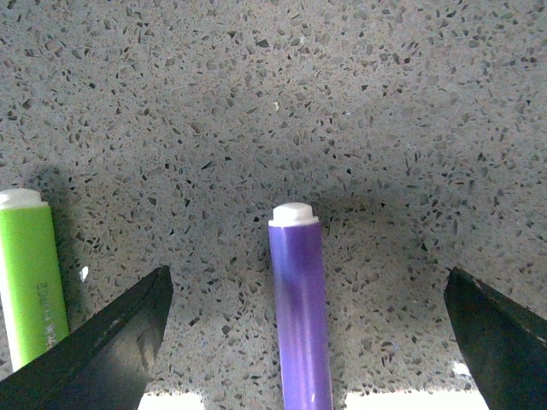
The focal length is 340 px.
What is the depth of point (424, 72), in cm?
11.0
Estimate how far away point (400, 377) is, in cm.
11.2
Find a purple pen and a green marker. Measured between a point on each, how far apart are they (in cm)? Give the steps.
Purple pen: at (295, 230), depth: about 10.0 cm
Green marker: at (31, 290), depth: about 10.4 cm
Offset across the image: about 8.3 cm
Depth offset = 10.4 - 10.0 = 0.4 cm
Straight-line distance = sqrt(offset across the image^2 + depth offset^2) = sqrt(8.3^2 + 0.4^2) = 8.3 cm
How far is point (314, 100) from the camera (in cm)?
11.0
